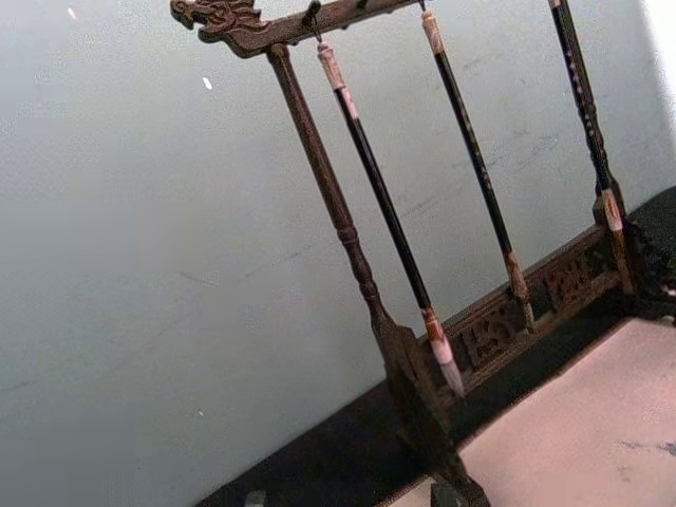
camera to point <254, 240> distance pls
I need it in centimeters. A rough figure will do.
40
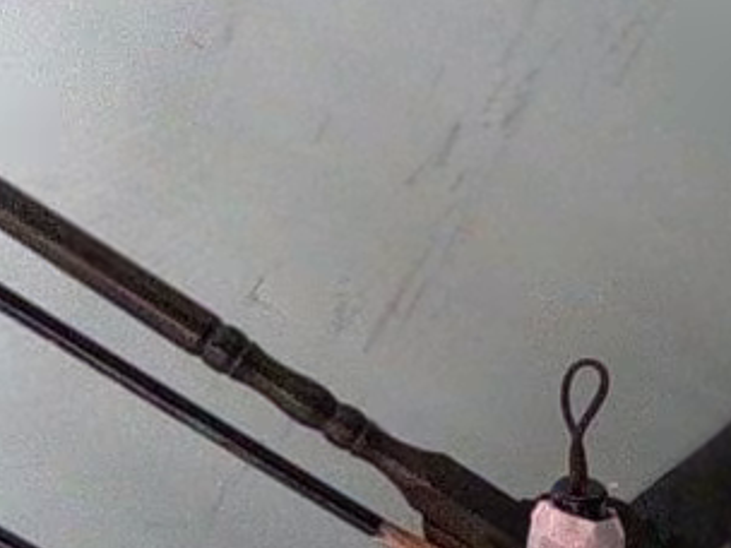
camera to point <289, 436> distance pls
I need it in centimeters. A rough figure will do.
54
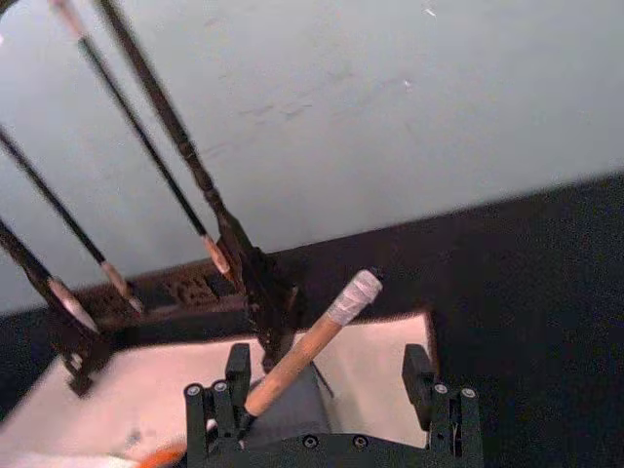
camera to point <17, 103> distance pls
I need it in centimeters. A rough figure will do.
48
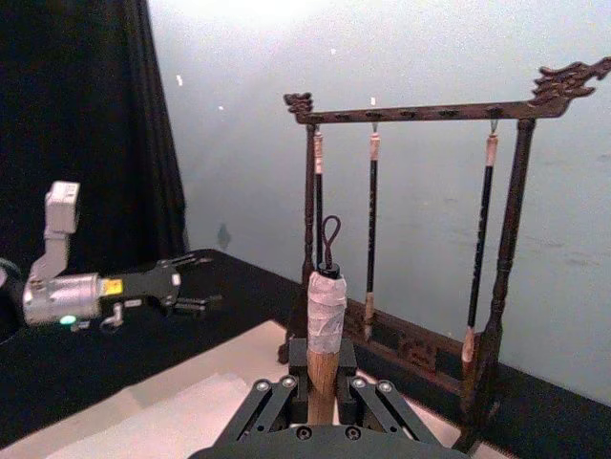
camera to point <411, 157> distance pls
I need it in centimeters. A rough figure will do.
56
